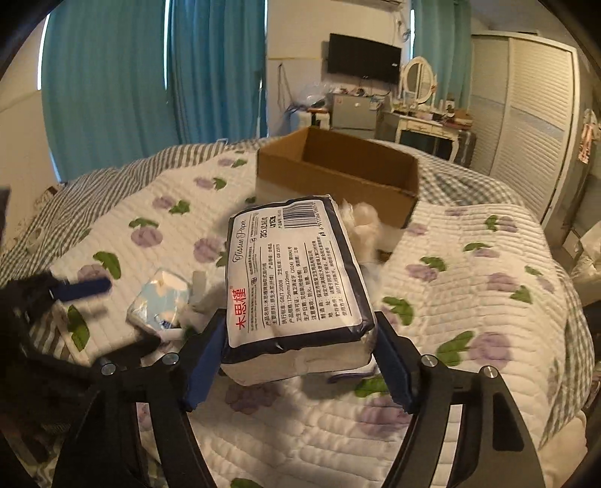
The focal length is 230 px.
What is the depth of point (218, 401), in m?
0.155
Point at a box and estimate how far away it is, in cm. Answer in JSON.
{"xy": [338, 176], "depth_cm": 25.8}
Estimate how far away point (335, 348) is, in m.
0.090
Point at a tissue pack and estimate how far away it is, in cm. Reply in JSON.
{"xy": [297, 274], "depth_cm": 11.0}
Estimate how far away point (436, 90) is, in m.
1.686
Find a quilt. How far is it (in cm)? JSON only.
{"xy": [470, 300], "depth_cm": 20.0}
